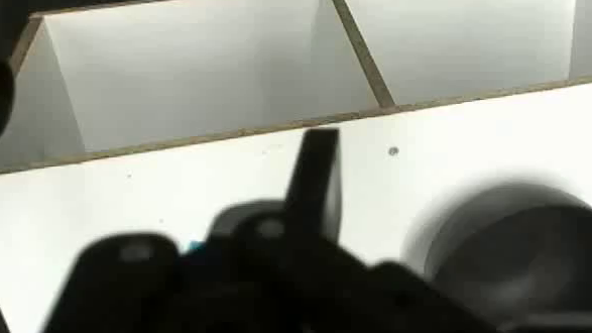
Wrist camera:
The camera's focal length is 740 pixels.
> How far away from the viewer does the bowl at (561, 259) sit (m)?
0.61 m
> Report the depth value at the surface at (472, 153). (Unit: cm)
60 cm
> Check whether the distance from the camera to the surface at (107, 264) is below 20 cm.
yes
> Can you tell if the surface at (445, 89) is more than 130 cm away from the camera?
no
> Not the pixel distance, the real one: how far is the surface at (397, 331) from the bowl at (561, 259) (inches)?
22 in
